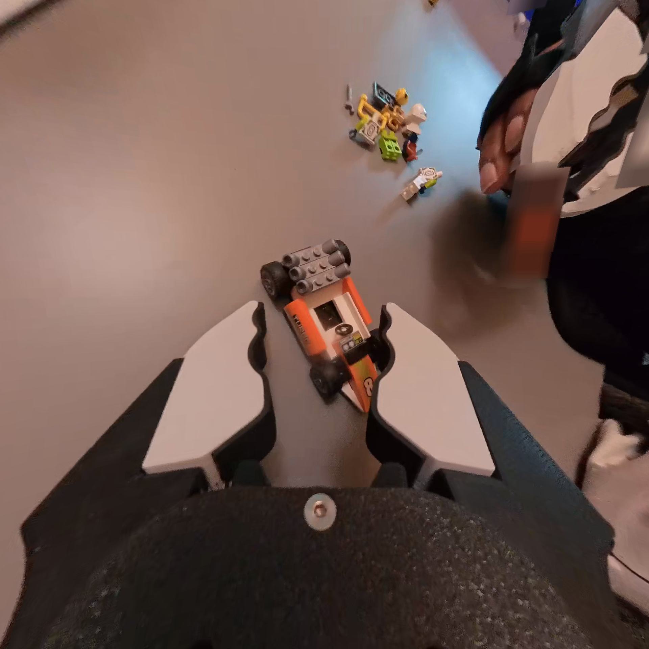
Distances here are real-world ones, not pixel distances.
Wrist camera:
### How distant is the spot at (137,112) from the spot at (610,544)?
~44.8 cm

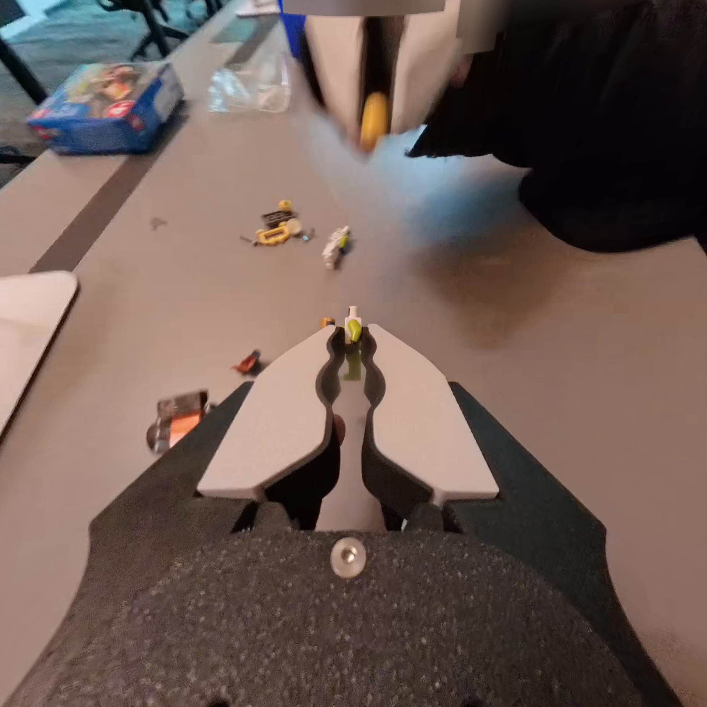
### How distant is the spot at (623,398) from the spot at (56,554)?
~35.3 cm

